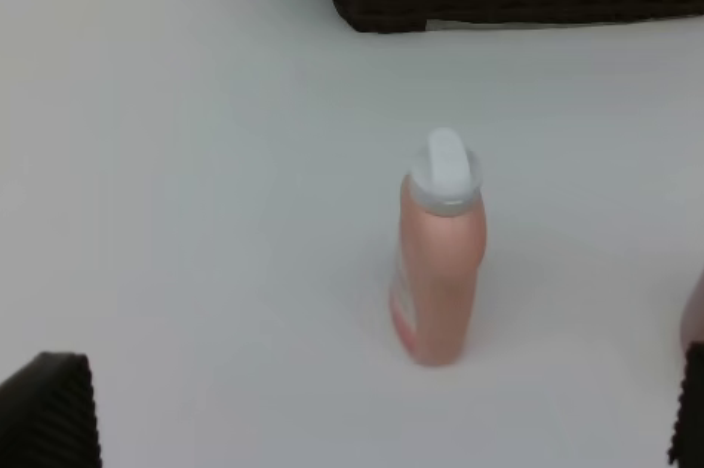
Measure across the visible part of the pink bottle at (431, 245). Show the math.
Actual size: about 3.3 cm
Edge pixels: (401, 243), (484, 251)
Apparent size = sqrt((484 - 401)^2 + (251 - 243)^2) = 83 px
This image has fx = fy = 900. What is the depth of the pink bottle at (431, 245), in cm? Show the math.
Distance = focal length * actual size / apparent size = 900 * 3.3 / 83 = 35.8 cm
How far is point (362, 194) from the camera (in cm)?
46.3
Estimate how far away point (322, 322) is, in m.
0.415
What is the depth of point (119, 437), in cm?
37.9
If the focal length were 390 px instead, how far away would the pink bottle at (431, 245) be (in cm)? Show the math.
Distance = focal length * actual size / apparent size = 390 * 3.3 / 83 = 15.5 cm
